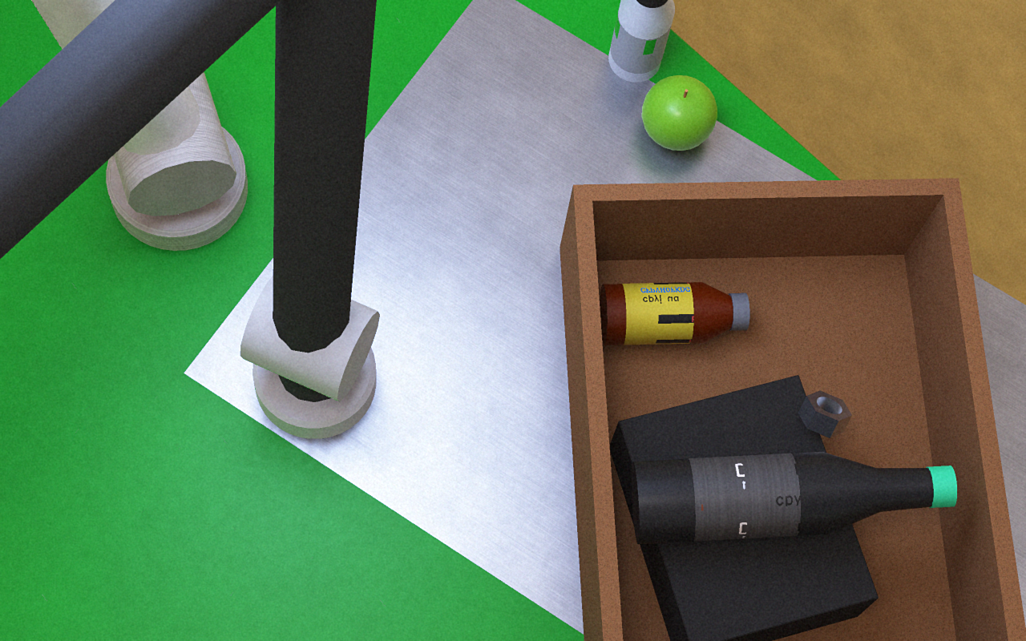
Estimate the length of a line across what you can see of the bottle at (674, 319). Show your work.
True span ~ 4.7 cm
Endpoints: (673, 283), (675, 343)
Apparent span = sqrt((675 - 673)**2 + (343 - 283)**2) = 60 px
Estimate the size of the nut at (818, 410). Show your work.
True span ~ 3.5 cm
Endpoints: (802, 404), (846, 423)
Apparent span = sqrt((846 - 802)**2 + (423 - 404)**2) = 48 px
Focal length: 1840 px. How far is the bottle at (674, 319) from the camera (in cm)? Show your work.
Depth = focal length * true span / apparent span = 1840 * 4.7 / 60 = 144.1 cm
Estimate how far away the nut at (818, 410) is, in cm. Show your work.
Depth = focal length * true span / apparent span = 1840 * 3.5 / 48 = 134.2 cm
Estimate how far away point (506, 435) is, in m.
1.45
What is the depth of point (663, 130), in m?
1.51
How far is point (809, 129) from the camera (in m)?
2.19
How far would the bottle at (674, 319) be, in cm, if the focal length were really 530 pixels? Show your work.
Depth = focal length * true span / apparent span = 530 * 4.7 / 60 = 41.5 cm
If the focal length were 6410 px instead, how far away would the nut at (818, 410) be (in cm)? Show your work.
Depth = focal length * true span / apparent span = 6410 * 3.5 / 48 = 467.4 cm
